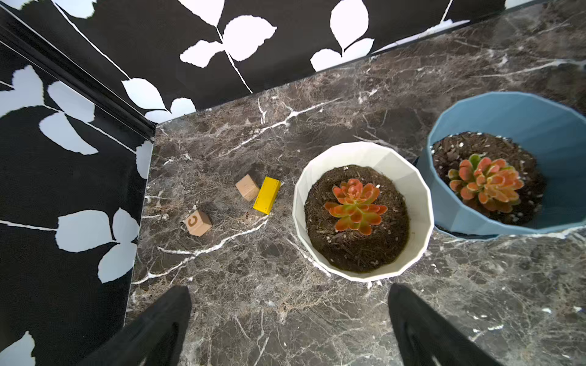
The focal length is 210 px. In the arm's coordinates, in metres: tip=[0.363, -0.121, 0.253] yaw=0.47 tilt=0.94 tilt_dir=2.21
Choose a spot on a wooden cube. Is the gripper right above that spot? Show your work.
Wooden cube: pixel (197, 223)
Going straight down, the gripper lands at: (325, 286)
Gap right in the picture ~ -0.211 m
Gap up in the picture ~ 0.093 m
Picture right, in the arm's axes = (cos(yaw), sin(yaw)) = (cos(0.47), sin(0.47)) = (0.892, 0.453)
Picture up, in the arm's axes = (-sin(yaw), cos(yaw)) = (-0.453, 0.892)
Move = gap right * picture right + gap up * picture up = -0.211 * (0.892, 0.453) + 0.093 * (-0.453, 0.892) = (-0.230, -0.013) m
Goal = tip + move = (0.363, -0.121) + (-0.230, -0.013) = (0.133, -0.134) m
Distance to move = sqrt((-0.230)**2 + (-0.013)**2) = 0.230 m
Lined up (within 0.02 m)? 0.230 >= 0.02, so no
